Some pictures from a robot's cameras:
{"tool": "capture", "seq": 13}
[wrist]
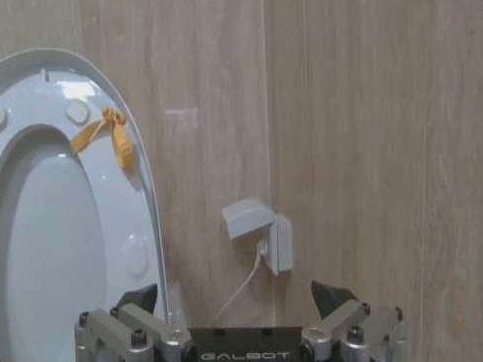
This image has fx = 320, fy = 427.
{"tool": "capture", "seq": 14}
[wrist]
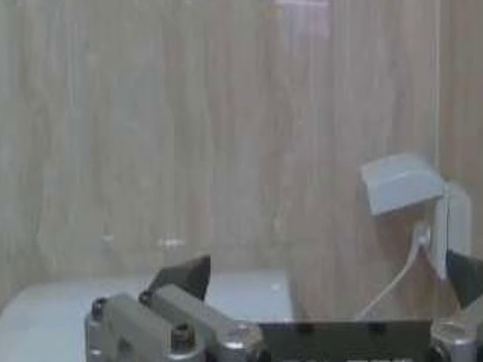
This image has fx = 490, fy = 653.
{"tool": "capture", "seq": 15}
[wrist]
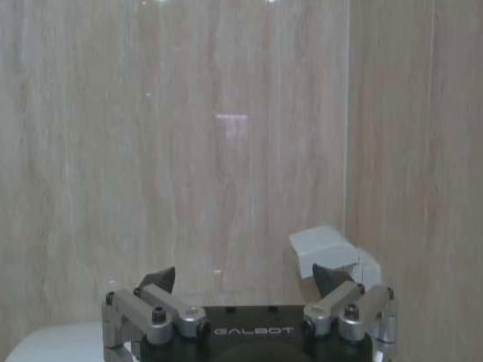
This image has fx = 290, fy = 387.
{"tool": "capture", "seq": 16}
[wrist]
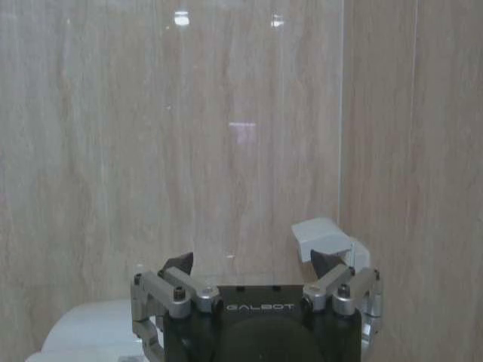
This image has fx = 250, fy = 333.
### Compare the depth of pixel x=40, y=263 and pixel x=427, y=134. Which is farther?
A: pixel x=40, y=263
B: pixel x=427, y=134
A

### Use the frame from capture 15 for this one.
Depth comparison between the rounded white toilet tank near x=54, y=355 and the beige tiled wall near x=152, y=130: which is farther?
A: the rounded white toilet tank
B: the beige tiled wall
B

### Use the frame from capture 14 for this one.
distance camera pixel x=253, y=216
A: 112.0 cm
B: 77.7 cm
B

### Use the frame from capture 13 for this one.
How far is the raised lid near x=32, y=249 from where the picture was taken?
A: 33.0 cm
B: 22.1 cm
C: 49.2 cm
C

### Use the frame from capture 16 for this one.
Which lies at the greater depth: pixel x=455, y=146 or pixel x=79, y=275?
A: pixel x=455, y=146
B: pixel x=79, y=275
B

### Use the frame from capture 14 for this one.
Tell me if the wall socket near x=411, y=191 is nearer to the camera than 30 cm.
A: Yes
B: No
B

